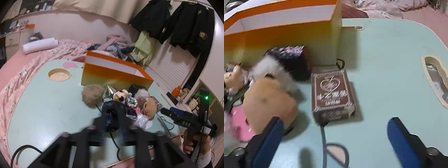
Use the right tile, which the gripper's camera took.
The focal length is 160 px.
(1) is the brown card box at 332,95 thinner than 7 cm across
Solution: yes
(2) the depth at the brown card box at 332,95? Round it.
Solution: around 15 cm
